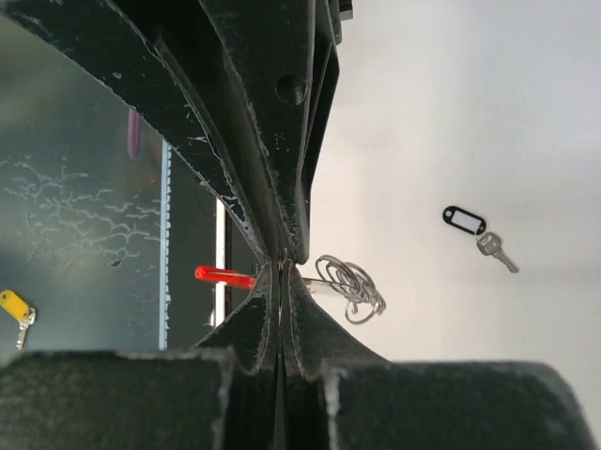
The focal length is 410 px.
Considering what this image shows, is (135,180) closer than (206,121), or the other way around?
(206,121)

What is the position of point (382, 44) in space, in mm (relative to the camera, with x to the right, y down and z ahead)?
(98, -217, 488)

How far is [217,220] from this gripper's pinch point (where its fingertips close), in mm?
347

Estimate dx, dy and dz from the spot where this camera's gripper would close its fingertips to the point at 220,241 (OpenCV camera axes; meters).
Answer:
(-0.089, 0.003, 0.331)

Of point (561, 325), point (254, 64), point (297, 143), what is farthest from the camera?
point (561, 325)

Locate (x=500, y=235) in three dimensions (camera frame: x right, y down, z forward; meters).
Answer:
(0.222, 0.012, 0.457)

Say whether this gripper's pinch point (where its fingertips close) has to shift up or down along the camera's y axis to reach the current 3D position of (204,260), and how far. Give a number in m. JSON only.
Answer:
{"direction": "down", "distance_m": 0.025}

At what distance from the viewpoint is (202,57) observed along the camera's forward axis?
0.312 ft

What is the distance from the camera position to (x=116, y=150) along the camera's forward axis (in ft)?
1.641

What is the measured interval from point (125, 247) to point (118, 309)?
0.077 meters

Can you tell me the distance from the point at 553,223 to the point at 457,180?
0.368 ft

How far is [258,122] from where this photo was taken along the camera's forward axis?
104 millimetres

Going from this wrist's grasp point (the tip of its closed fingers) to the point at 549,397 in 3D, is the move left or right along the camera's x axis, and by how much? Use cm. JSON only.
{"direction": "right", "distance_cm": 2.7}

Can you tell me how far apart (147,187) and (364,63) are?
0.304 metres

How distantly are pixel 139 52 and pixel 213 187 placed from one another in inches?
1.96

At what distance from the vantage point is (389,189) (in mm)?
472

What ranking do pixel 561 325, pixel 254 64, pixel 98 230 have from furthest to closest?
pixel 98 230 → pixel 561 325 → pixel 254 64

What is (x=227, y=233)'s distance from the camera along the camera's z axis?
0.481 meters

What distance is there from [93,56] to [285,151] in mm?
52

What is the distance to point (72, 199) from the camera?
1.640ft

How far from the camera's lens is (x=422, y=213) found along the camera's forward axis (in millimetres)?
467

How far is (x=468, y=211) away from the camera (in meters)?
0.461

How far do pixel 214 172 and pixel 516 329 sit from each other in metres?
0.438

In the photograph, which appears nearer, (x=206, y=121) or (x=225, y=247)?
(x=206, y=121)

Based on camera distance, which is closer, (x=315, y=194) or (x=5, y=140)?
(x=315, y=194)

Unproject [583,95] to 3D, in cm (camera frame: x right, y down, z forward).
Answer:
(31.7, -14.6, 46.2)

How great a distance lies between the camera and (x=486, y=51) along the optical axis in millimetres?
476
